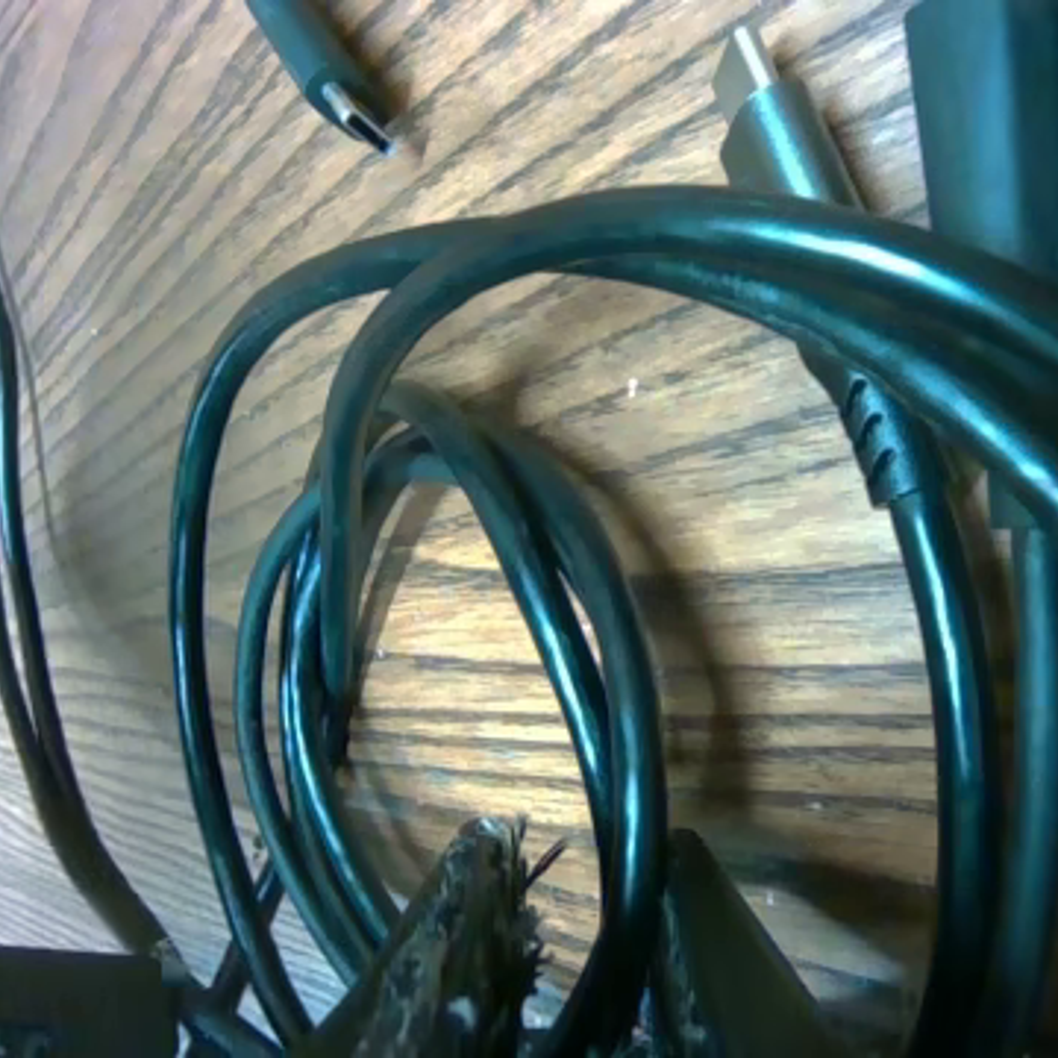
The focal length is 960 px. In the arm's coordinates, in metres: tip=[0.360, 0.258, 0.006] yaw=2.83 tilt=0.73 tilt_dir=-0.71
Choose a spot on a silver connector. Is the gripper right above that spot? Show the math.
Silver connector: pixel (747, 72)
Spot straight below the gripper: (691, 815)
Error right in the image ≈ 0.007 m
Error up in the image ≈ 0.077 m
Image right, in the arm's axes = (cos(yaw), sin(yaw)) = (cos(2.83), sin(2.83)) = (-0.952, 0.307)
Image up, in the arm's axes = (-sin(yaw), cos(yaw)) = (-0.307, -0.952)
Move = error right × image right + error up × image up = 0.007 × (-0.952, 0.307) + 0.077 × (-0.307, -0.952) = (-0.030, -0.071) m
New position = tip + move = (0.360, 0.258) + (-0.030, -0.071) = (0.330, 0.187) m
Distance to move = √((-0.030)² + (-0.071)²) = 0.077 m
Lined up (within 0.02 m)? 0.077 ≥ 0.02, so no
